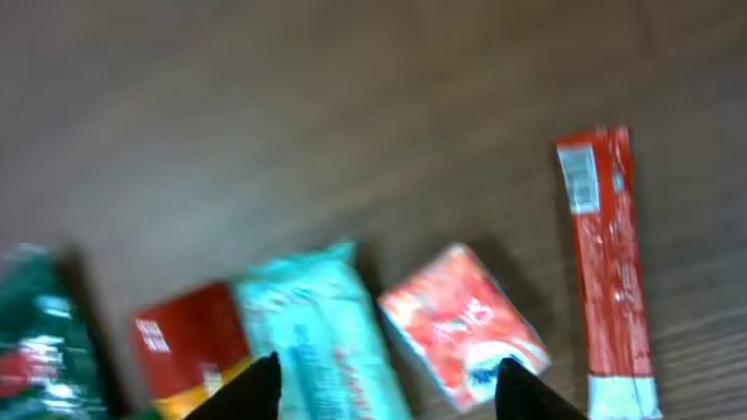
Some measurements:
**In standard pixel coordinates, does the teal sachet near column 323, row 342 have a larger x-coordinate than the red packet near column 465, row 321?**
no

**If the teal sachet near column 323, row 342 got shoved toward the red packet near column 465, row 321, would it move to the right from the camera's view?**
yes

